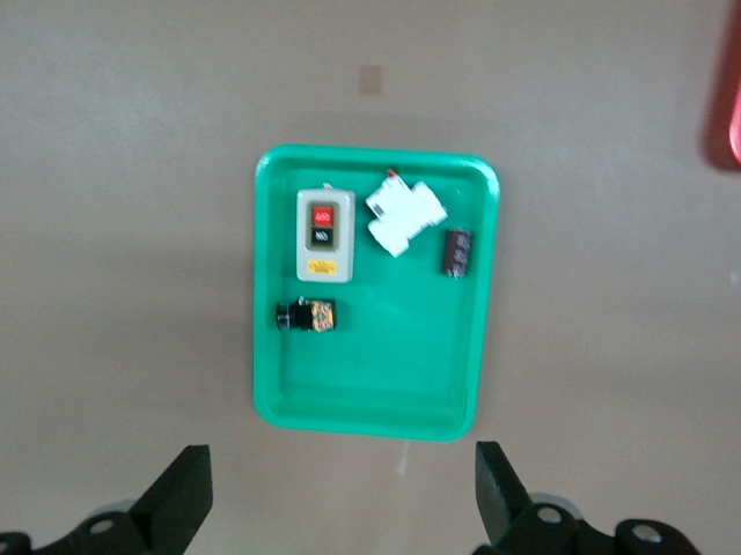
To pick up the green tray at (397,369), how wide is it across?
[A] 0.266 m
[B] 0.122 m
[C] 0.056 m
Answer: [A] 0.266 m
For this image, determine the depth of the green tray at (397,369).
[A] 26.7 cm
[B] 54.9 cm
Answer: [B] 54.9 cm
